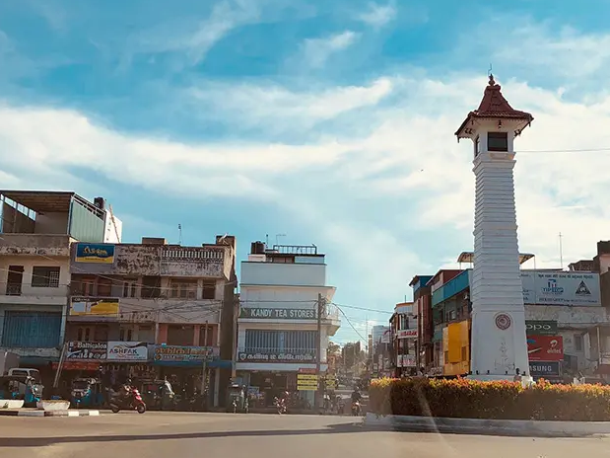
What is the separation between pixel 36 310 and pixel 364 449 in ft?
129

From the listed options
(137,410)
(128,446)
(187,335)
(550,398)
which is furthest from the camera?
(187,335)

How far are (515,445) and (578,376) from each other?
2778 cm

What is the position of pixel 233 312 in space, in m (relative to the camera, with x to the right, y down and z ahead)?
(-5.19, 6.01, 53.81)

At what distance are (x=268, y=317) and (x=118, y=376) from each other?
1056 cm

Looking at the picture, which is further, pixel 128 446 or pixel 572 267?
pixel 572 267

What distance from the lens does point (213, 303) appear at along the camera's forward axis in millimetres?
49995

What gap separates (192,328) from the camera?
50041mm

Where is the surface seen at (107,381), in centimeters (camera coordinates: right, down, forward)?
(-1248, 965, 4730)

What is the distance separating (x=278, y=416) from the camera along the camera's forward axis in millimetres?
34135

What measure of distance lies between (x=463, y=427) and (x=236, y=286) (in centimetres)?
3575

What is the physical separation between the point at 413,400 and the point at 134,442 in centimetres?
1025

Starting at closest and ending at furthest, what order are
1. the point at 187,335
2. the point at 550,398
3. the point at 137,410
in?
the point at 550,398 < the point at 137,410 < the point at 187,335

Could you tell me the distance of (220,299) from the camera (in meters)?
50.2

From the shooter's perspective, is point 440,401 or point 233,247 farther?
point 233,247

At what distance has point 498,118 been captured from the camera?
2702 cm

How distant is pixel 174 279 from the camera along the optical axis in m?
50.7

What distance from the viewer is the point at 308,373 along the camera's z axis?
49444mm

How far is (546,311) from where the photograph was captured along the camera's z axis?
46.0m

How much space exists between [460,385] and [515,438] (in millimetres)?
3729

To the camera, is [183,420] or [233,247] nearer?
[183,420]

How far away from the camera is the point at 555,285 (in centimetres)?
4904

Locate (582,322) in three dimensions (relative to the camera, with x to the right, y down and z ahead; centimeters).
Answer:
(1704, 571, 4561)
